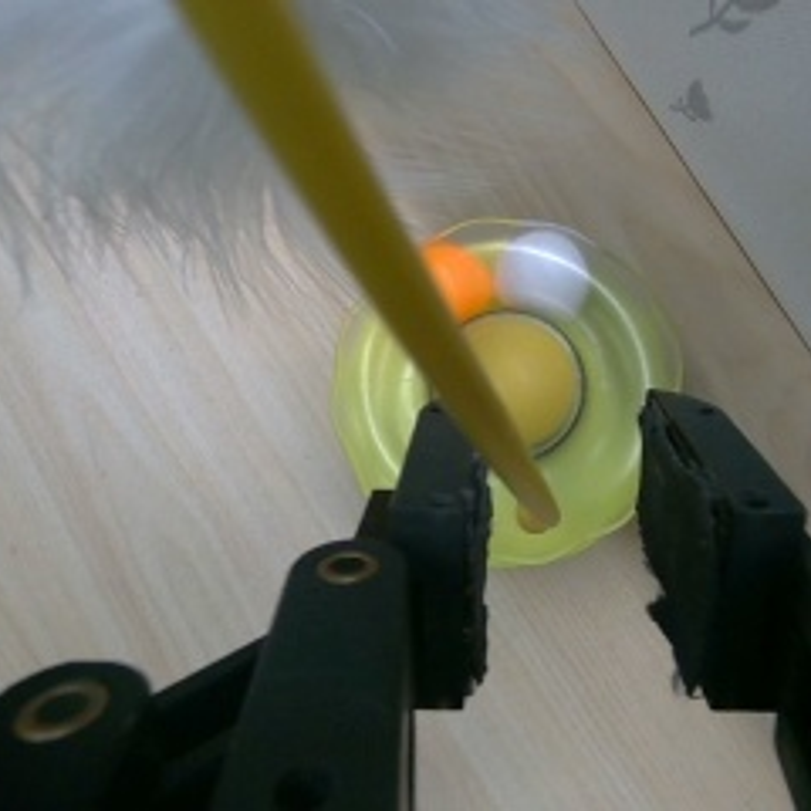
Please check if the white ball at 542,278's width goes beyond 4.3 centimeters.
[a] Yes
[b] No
b
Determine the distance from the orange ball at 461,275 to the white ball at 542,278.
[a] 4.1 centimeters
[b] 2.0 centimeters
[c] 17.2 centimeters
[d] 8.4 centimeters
b
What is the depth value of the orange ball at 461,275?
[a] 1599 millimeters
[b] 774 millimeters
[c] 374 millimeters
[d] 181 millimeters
d
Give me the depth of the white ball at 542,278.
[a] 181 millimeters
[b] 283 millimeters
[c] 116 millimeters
a
